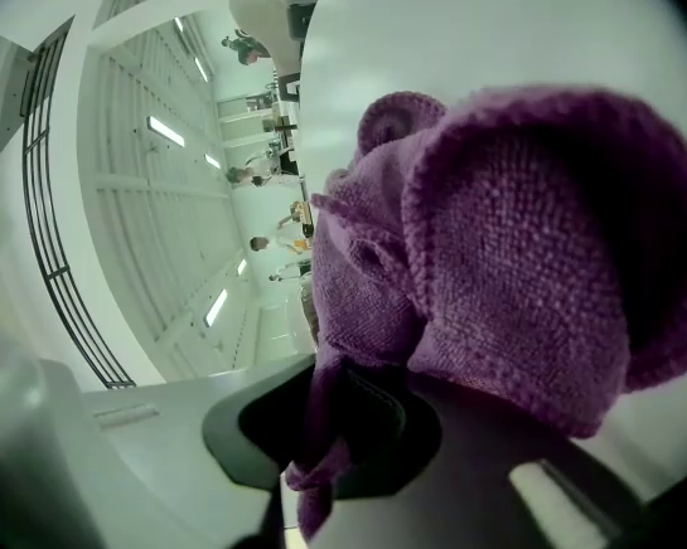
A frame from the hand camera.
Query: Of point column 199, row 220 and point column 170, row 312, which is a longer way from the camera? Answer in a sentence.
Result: Depth comparison of point column 199, row 220 and point column 170, row 312: the farther is point column 199, row 220.
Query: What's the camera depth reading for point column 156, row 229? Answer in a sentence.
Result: In camera coordinates, point column 156, row 229 has a depth of 2.12 m.
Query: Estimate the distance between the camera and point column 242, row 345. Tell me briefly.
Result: Point column 242, row 345 is at a depth of 4.82 m.
